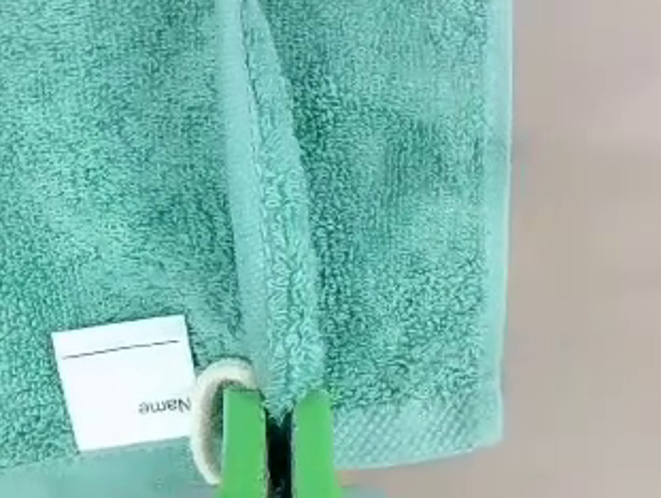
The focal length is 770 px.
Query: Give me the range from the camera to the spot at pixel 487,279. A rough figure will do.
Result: 21 cm
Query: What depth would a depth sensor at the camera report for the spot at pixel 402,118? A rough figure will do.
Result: 19 cm
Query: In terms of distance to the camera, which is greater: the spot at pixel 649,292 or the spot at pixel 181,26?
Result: the spot at pixel 649,292
